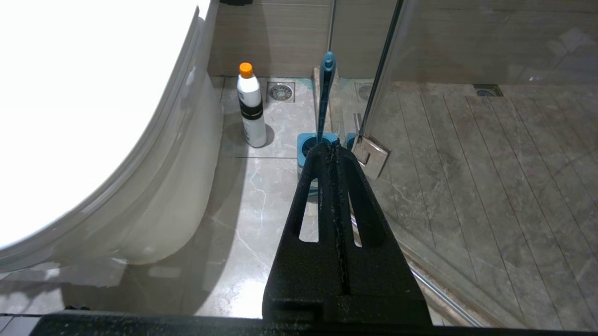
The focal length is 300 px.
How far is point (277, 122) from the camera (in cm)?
100.7
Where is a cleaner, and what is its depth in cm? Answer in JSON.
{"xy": [251, 108], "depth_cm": 79.9}
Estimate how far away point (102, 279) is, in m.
0.725
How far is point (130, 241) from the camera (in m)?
0.597
